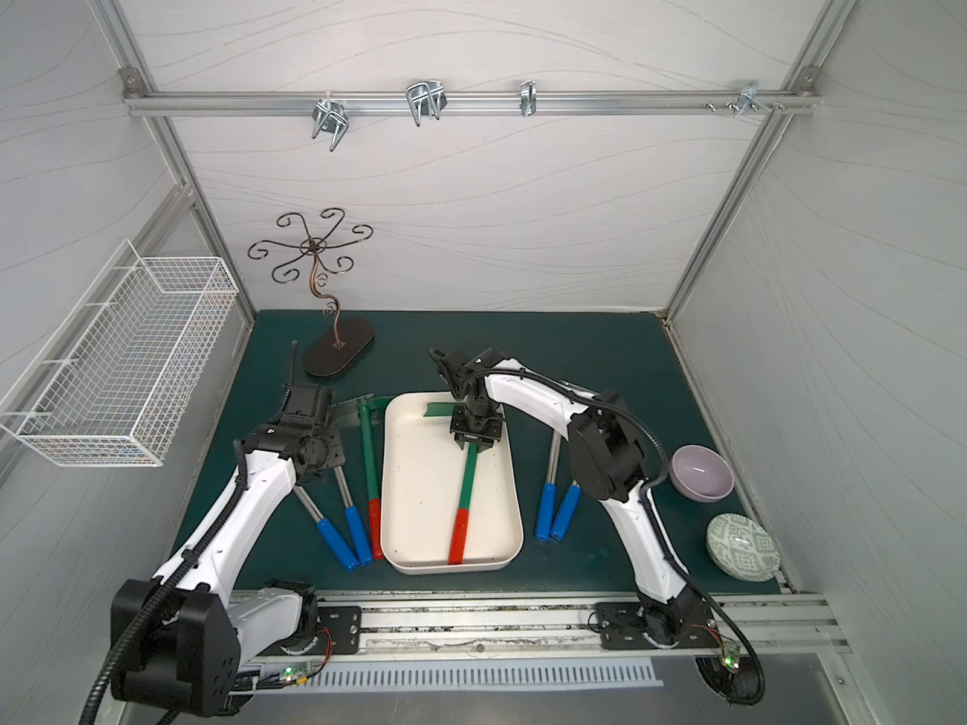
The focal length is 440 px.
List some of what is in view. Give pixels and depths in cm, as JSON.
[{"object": "bronze scroll jewelry stand", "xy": [333, 348], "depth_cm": 114.1}, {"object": "aluminium base rail", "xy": [402, 625], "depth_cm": 76.4}, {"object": "white wire basket", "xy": [115, 383], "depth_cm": 69.9}, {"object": "white slotted cable duct", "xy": [331, 672], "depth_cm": 71.8}]
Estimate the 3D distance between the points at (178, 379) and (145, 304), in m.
0.237
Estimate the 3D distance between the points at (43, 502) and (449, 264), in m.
0.906
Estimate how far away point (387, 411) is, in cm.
95.1
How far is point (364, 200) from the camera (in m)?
1.005
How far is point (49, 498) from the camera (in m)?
0.625
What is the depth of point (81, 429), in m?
0.642
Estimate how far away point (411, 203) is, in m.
1.018
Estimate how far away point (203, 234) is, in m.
1.028
